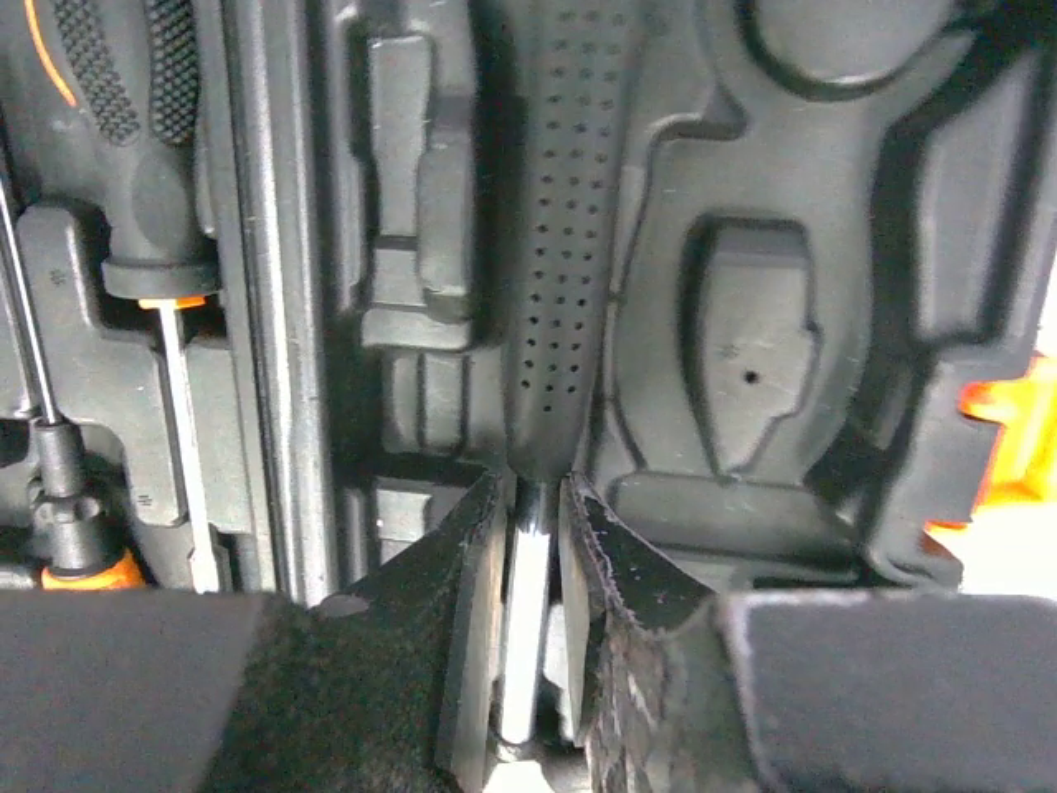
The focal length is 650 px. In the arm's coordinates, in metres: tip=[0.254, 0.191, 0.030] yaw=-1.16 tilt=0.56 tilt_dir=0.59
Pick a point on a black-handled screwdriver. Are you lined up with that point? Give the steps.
Black-handled screwdriver: pixel (554, 248)
Spot straight below the gripper: (531, 484)
Gap right in the picture ≈ 0.006 m
Gap up in the picture ≈ 0.055 m
Picture right, in the arm's axes = (cos(yaw), sin(yaw)) = (cos(-1.16), sin(-1.16)) = (0.399, -0.917)
Picture up, in the arm's axes = (-sin(yaw), cos(yaw)) = (0.917, 0.399)
Move = gap right × picture right + gap up × picture up = 0.006 × (0.399, -0.917) + 0.055 × (0.917, 0.399) = (0.053, 0.016) m
Goal = tip + move = (0.254, 0.191) + (0.053, 0.016) = (0.307, 0.207) m
Distance to move = √(0.053² + 0.016²) = 0.055 m
Lined up (within 0.02 m)? 0.055 ≥ 0.02, so no
